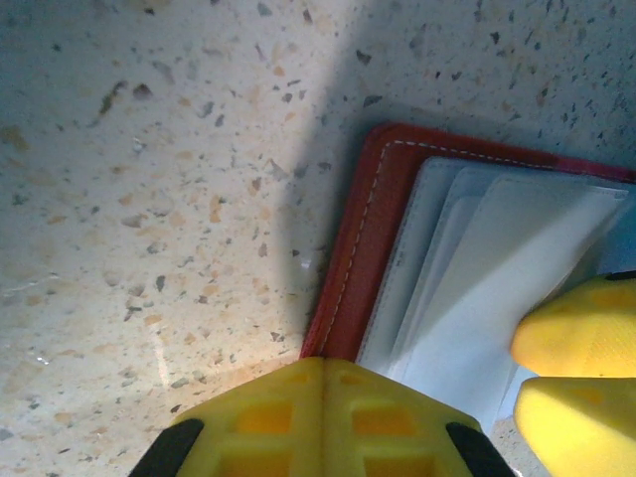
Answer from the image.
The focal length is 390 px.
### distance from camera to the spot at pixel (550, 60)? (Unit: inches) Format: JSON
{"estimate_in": 3.4}

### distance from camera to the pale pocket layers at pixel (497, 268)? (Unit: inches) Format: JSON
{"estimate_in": 4.0}

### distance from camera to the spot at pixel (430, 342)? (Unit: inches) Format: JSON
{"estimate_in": 4.1}

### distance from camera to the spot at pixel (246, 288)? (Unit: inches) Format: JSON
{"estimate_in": 3.0}

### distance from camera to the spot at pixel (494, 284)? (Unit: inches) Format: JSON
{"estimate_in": 4.1}

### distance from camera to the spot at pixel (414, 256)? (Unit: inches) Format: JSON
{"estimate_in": 3.4}

